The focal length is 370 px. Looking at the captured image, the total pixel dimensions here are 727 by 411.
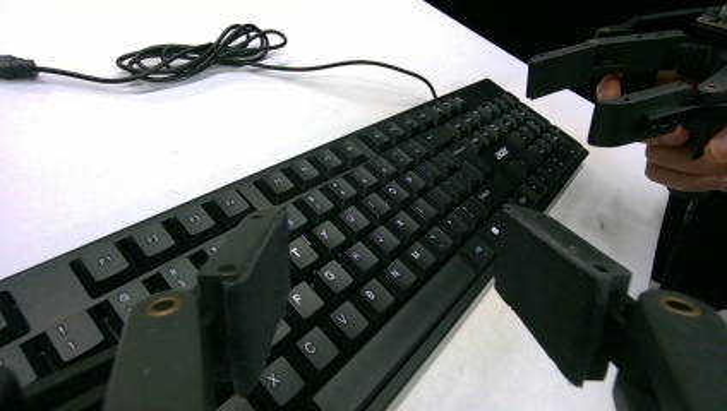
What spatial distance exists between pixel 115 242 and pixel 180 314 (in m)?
0.11

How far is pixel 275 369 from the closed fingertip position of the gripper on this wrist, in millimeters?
73

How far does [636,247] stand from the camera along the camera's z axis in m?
0.30

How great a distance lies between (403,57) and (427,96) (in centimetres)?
7.6

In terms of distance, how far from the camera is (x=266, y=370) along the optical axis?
0.451 ft

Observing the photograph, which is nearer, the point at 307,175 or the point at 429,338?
the point at 429,338

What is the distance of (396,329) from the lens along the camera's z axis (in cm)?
16.7

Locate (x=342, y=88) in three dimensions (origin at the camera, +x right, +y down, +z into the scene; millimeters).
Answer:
(-19, -104, 328)

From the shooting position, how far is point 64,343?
0.12 meters

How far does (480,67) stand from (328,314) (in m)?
0.40

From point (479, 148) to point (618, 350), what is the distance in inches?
9.28

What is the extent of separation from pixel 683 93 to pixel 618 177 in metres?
0.24

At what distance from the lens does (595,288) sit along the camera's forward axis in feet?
0.22

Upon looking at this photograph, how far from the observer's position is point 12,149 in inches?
7.44

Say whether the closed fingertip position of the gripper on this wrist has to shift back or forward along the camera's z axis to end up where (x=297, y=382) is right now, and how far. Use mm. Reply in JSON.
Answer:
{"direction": "forward", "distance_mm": 25}

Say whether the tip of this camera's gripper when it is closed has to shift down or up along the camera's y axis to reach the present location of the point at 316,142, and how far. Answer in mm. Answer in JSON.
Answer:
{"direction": "up", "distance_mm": 53}

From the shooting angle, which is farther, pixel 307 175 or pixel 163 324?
pixel 307 175

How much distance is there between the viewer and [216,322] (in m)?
0.07

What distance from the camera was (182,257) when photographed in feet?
0.51

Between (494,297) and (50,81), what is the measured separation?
0.30m

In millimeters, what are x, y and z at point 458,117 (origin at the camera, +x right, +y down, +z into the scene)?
(81, -75, 316)

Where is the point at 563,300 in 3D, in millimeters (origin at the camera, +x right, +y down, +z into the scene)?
(41, 19, 76)

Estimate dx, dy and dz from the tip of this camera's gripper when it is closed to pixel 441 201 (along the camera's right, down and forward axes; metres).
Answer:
(0.039, -0.010, 0.118)

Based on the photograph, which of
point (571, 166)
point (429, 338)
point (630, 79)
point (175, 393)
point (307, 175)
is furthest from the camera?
point (571, 166)

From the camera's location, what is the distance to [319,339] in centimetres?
15.1

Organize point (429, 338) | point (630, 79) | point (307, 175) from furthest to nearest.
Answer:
point (630, 79) > point (307, 175) > point (429, 338)
